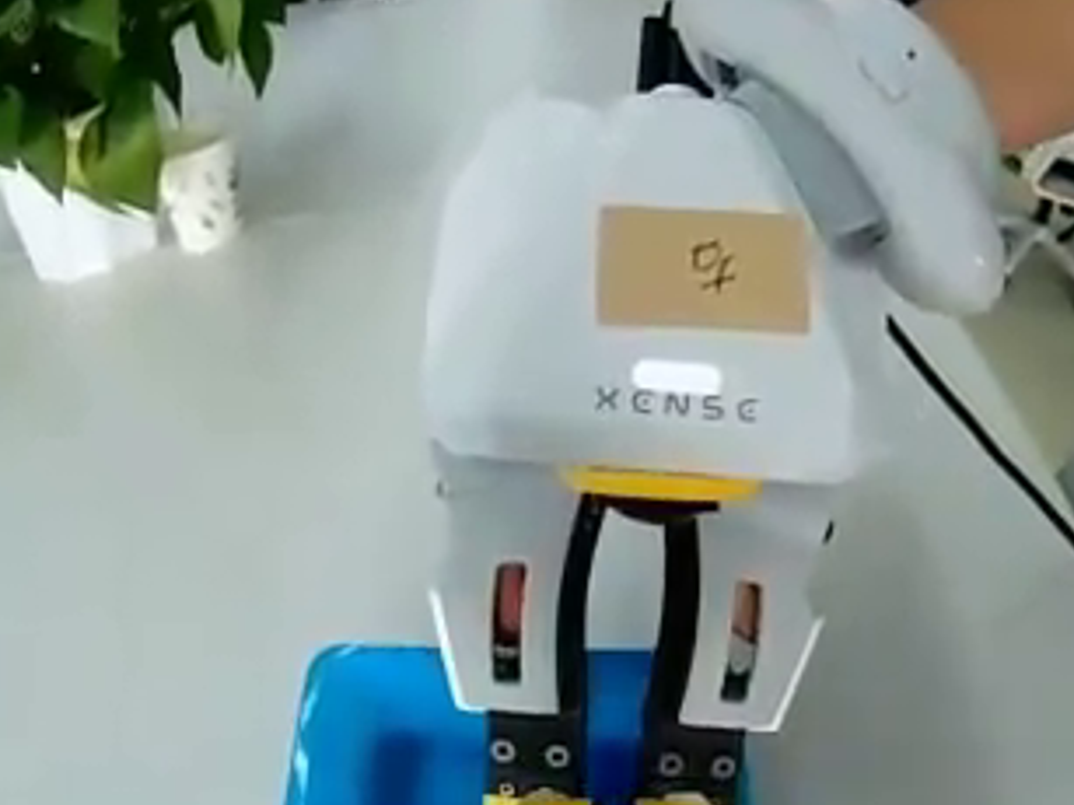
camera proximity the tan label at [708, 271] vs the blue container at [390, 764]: The tan label
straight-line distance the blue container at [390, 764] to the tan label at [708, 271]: 199 millimeters
